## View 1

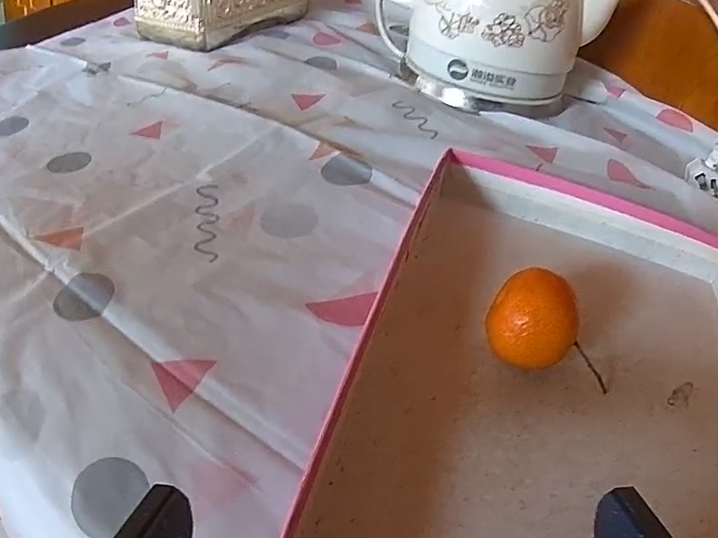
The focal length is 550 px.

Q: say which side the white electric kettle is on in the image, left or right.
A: right
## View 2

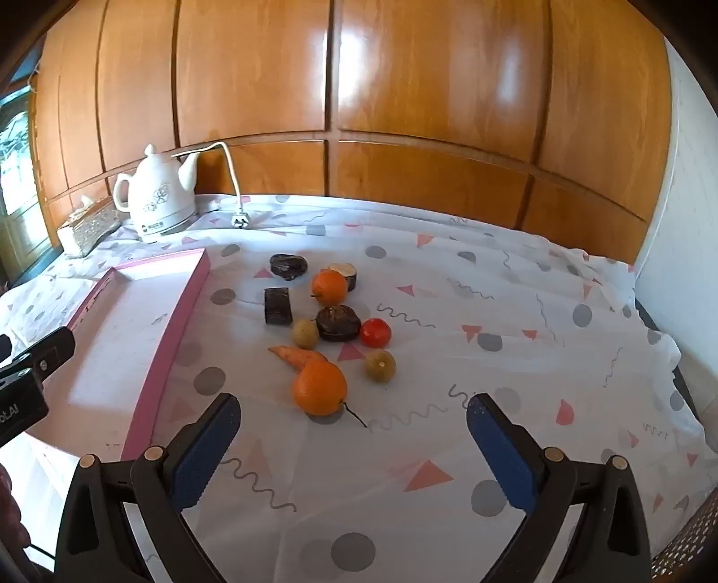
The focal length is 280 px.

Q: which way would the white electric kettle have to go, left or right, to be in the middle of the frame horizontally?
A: right
